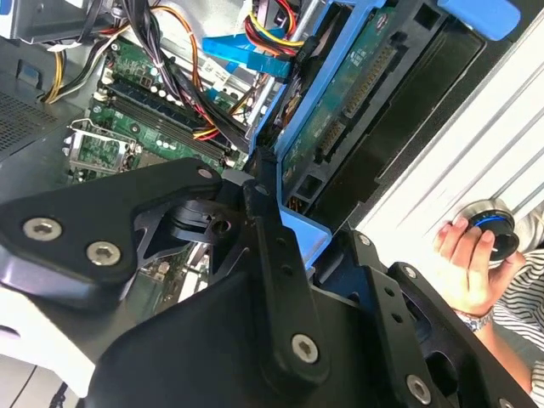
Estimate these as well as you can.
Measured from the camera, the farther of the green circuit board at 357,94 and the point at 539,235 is the point at 539,235.
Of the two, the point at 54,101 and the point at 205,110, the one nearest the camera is the point at 205,110.
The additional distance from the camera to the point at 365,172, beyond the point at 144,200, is 3.5 centimeters.
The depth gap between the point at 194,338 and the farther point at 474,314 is 40.5 centimeters.
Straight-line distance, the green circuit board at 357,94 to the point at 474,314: 48.0 centimeters.
